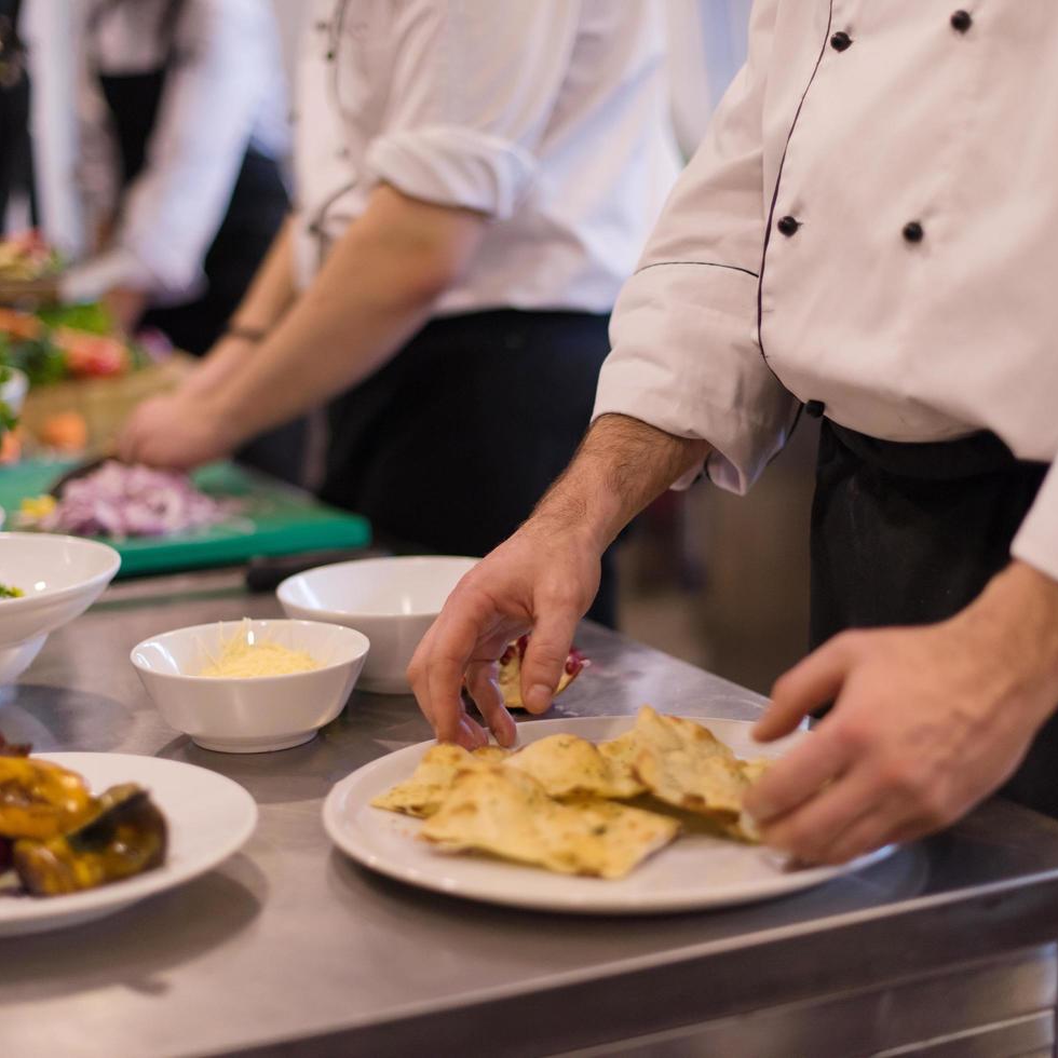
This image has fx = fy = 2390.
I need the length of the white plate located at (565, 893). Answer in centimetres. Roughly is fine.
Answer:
~28cm
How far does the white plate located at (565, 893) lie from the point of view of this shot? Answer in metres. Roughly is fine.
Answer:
~1.14m
